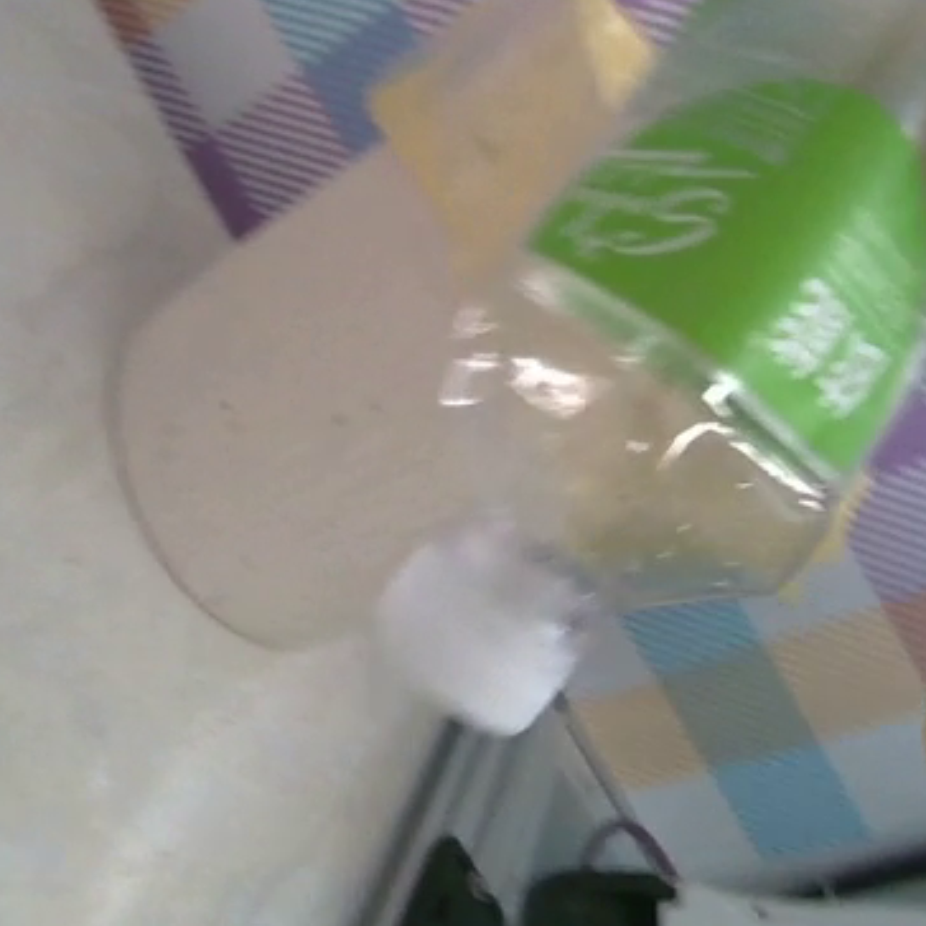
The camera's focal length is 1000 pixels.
TCP to the white cap along tool axis: 0.053 m
side offset the white cap: Right by 0.008 m
